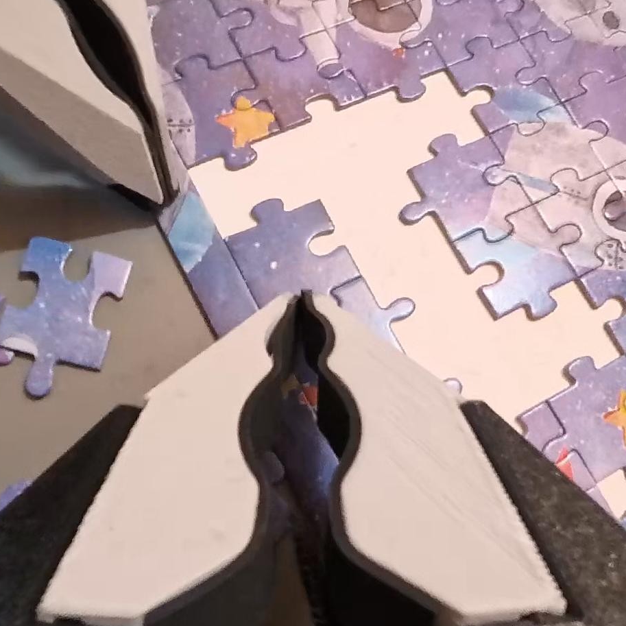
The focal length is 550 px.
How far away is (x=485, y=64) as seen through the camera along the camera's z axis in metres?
0.196

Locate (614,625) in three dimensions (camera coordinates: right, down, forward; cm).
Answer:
(3.4, 3.6, 6.0)

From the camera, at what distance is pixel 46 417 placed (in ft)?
0.456

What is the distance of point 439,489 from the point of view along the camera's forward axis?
77 millimetres

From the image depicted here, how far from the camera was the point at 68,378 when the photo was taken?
14.3 centimetres

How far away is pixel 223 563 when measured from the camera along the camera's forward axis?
2.61 inches

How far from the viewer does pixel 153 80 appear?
0.454 feet

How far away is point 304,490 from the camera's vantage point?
14.3cm

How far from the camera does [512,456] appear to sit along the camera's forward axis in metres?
0.083

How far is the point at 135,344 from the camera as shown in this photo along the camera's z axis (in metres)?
0.149
